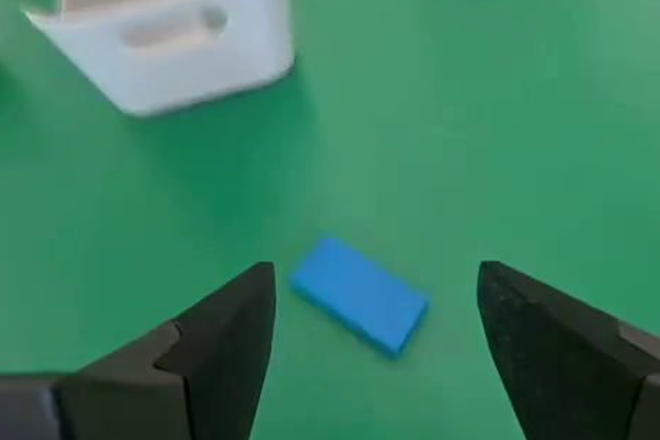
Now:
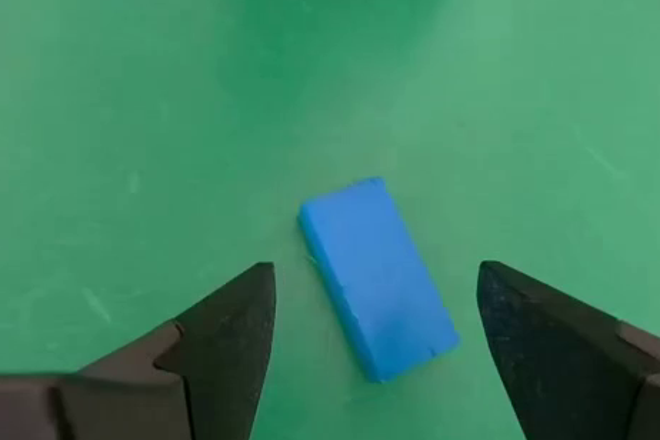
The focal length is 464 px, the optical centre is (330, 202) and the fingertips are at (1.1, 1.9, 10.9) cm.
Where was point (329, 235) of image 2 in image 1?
[310, 280]
